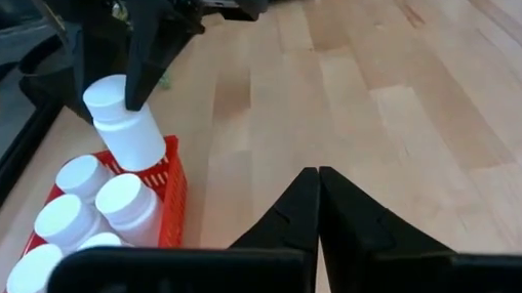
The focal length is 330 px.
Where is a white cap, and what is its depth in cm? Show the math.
Location: (83, 174)
Edges: (71, 193), (96, 158)
Apparent size = √((96 - 71)² + (193 - 158)²) = 43 px
True size ≈ 3.3 cm
Distance from the camera = focal length · true size / apparent size = 330 · 3.3 / 43 = 25.3 cm
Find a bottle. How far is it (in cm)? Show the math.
Location: (126, 127)
Edges: (102, 79), (147, 167)
Apparent size = √((147 - 102)² + (167 - 79)²) = 99 px
True size ≈ 7.3 cm
Distance from the camera = focal length · true size / apparent size = 330 · 7.3 / 99 = 24.3 cm
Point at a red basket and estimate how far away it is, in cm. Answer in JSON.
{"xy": [172, 182], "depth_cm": 27.6}
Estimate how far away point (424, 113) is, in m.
0.345
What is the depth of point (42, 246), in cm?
22.6
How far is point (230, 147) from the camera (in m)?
0.362
